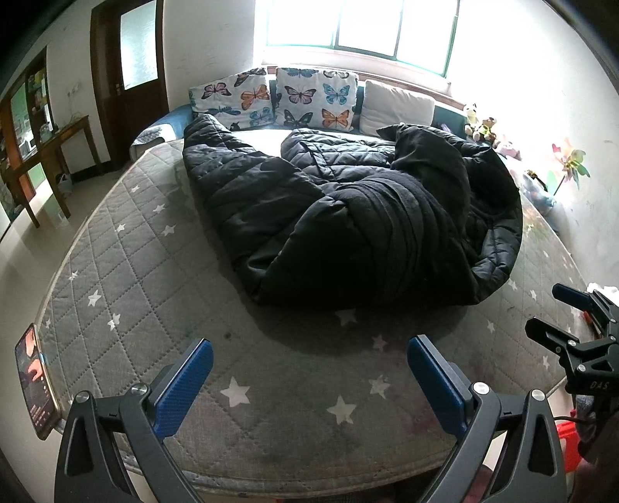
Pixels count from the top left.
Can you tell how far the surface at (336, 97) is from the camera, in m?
It's 1.674m away.
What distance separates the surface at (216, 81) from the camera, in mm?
1504mm from the camera.
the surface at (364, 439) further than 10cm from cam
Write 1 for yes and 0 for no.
1
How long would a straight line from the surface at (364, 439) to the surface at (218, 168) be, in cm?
Straight line: 35.1cm.
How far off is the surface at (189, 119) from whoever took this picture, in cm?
It's 155.7cm away.
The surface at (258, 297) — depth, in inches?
8.8in, roughly.
